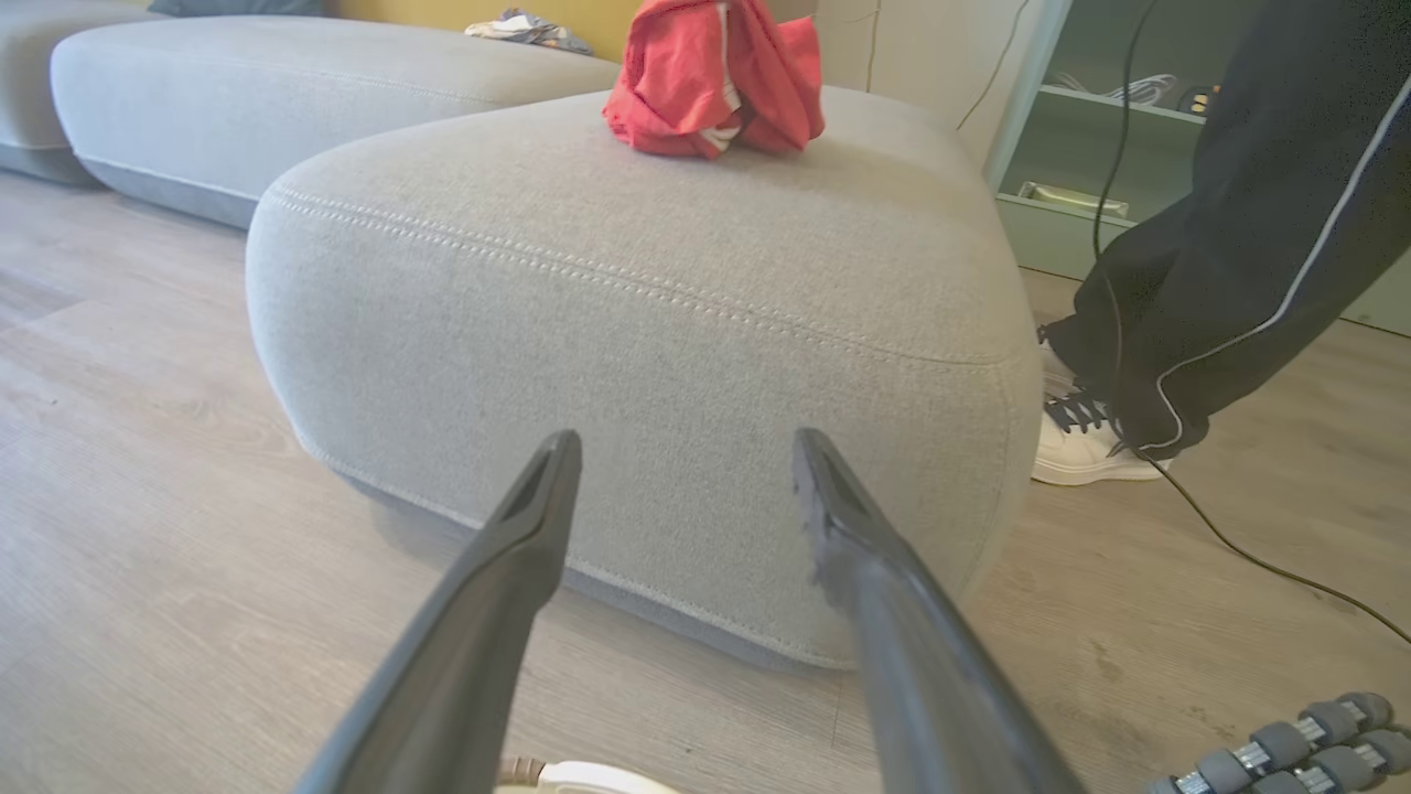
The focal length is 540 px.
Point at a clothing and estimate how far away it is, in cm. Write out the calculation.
Location: (672, 82)
Endpoints: (617, 79), (821, 79)
Span in the image = 821 - 617 = 204 px
True span: about 14.1 cm
Distance from the camera = focal length * true span / span in the image = 540 * 14.1 / 204 = 37.3 cm
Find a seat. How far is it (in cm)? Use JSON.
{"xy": [661, 332], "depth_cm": 28.9}
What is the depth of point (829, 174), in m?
0.397
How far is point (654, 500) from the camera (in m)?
0.329
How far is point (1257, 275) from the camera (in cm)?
53.9
